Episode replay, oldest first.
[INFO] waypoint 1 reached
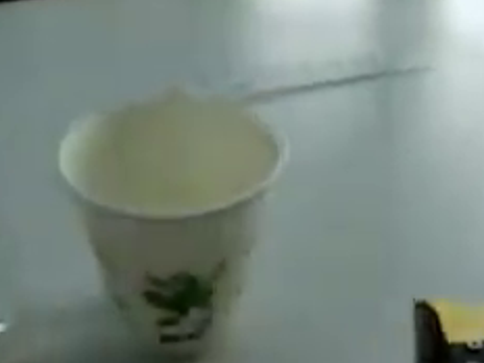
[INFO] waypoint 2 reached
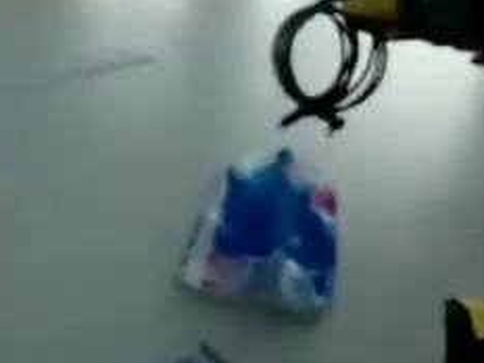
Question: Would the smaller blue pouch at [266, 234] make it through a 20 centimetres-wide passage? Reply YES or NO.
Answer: YES

